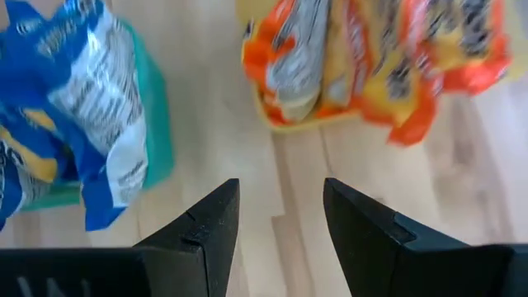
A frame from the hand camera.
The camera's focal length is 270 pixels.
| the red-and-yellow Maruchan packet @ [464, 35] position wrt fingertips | right by 11.1 centimetres, up by 6.3 centimetres and forward by 7.8 centimetres |
